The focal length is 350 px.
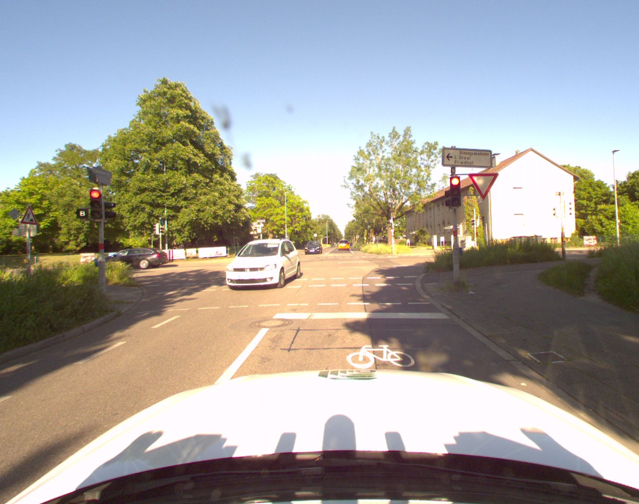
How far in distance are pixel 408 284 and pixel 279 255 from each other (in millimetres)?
4368

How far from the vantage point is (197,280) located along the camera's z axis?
49.2 feet

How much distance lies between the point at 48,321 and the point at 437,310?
281 inches

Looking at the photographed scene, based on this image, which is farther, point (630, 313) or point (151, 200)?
point (151, 200)

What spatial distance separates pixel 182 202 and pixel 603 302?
99.6ft

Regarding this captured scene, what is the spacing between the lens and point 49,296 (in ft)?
23.1

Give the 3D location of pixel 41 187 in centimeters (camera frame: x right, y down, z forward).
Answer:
(-2593, -607, 3459)

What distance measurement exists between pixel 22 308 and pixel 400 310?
21.9 feet

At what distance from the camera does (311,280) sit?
12983mm

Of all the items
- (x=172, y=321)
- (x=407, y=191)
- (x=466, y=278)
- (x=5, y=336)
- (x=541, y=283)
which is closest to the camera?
(x=5, y=336)

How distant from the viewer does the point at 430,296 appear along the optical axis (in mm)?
8890

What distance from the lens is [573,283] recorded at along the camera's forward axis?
25.9 ft

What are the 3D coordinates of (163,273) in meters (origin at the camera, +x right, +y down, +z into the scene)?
(-8.51, 1.13, 20.08)

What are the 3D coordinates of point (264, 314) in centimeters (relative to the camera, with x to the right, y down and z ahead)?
(-110, 124, 732)

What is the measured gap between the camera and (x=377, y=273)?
1465cm

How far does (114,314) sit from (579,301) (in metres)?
9.94

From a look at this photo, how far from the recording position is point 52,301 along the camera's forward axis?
21.3 ft

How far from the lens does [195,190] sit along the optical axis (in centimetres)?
3145

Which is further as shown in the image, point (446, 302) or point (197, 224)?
point (197, 224)

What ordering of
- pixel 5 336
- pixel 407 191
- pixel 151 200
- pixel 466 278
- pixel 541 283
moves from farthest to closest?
pixel 407 191
pixel 151 200
pixel 466 278
pixel 541 283
pixel 5 336

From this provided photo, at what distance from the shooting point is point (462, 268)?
1361 cm

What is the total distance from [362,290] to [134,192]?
26.3m
